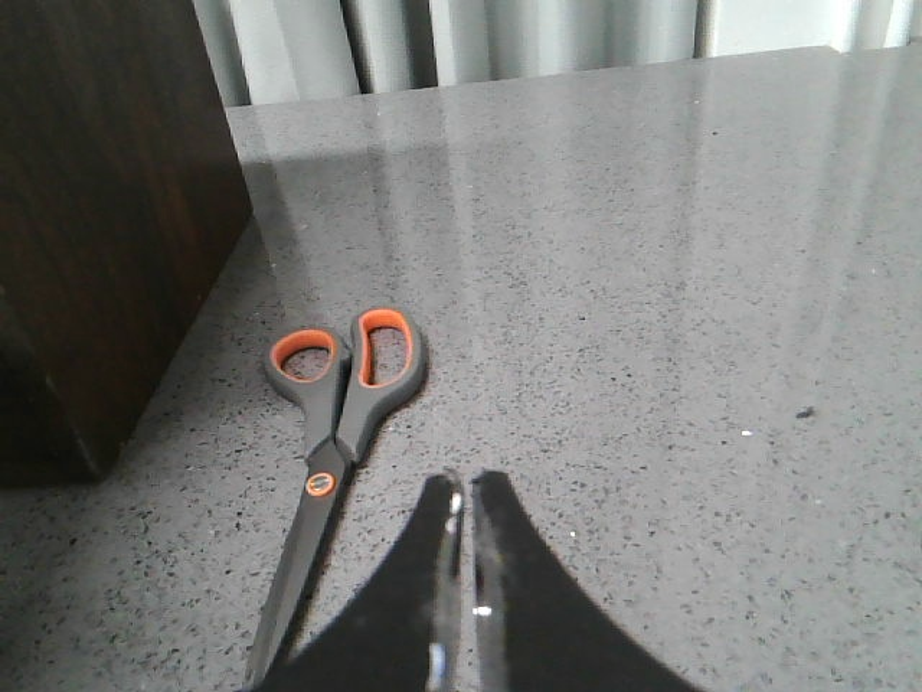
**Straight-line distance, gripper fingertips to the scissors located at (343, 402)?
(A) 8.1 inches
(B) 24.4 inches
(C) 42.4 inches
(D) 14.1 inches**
(A) 8.1 inches

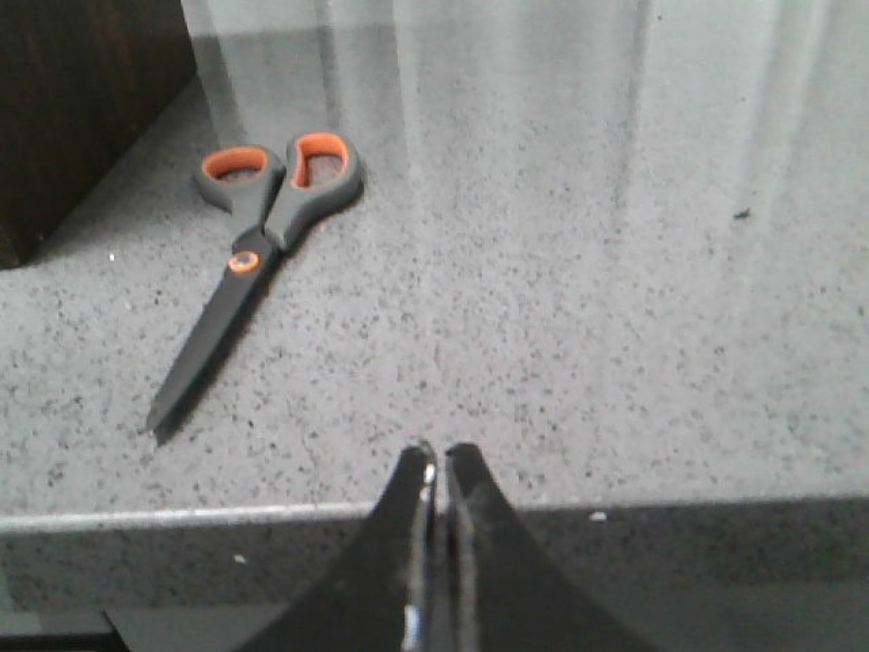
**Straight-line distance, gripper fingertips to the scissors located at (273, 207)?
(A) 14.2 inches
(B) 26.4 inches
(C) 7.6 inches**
(C) 7.6 inches

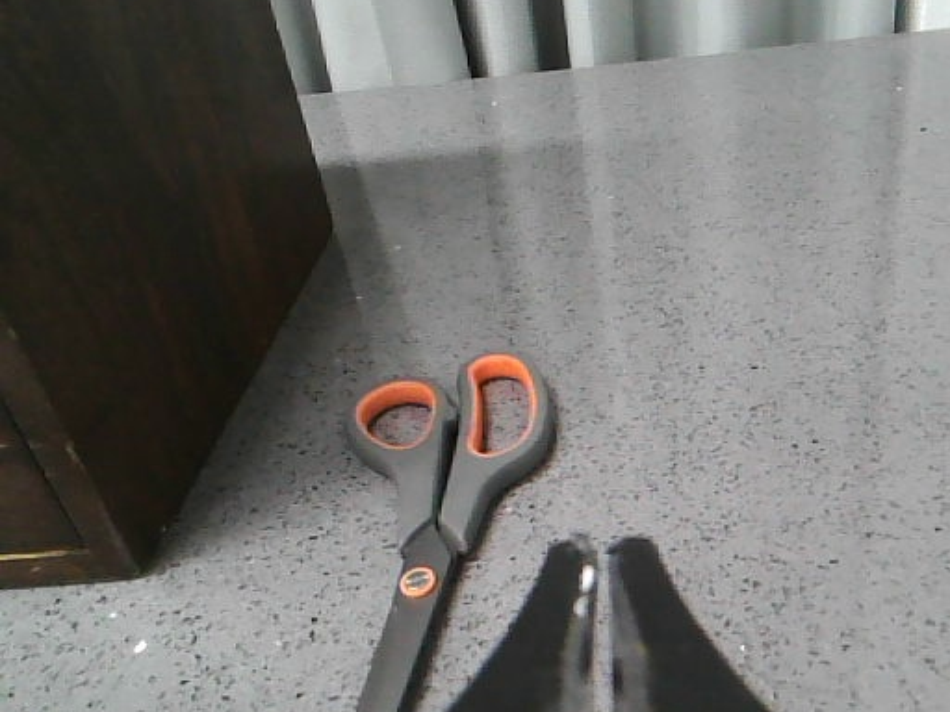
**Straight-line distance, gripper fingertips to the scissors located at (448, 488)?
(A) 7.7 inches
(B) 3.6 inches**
(A) 7.7 inches

